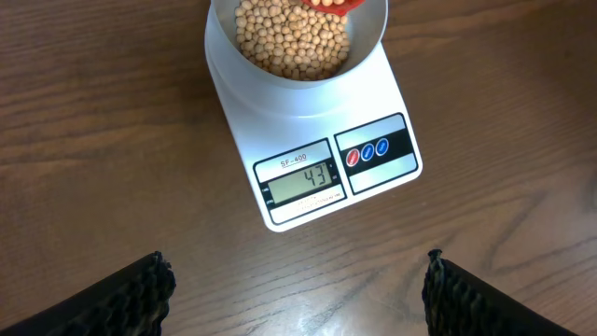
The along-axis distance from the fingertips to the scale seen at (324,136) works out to 17.3 cm.
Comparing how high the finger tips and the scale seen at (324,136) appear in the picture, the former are lower.
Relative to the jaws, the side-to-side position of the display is 0.8 cm right.
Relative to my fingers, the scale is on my right.
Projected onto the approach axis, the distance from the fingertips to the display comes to 15.6 cm.
